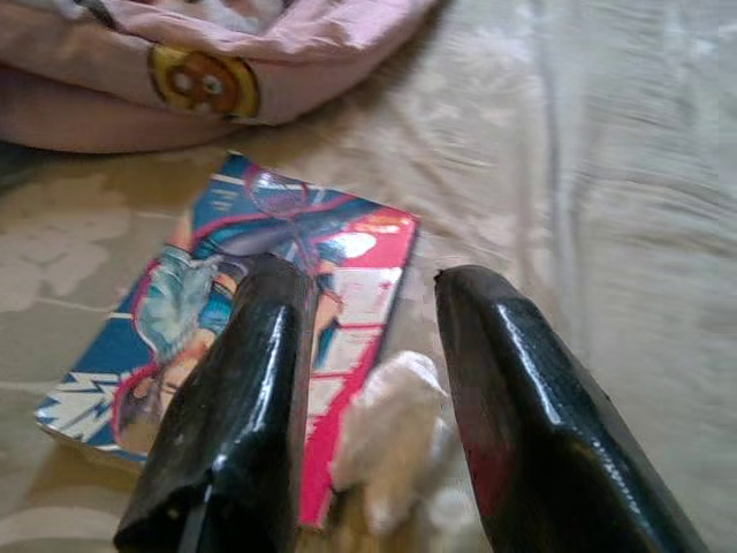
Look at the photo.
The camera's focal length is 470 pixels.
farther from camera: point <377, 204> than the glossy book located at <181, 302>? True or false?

true

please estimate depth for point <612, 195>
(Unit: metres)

0.368 metres

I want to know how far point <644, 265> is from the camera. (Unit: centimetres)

32.9 centimetres

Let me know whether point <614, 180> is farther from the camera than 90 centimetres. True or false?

false

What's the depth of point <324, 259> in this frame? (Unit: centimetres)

30.1 centimetres

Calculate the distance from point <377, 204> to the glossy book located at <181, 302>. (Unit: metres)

0.148 metres

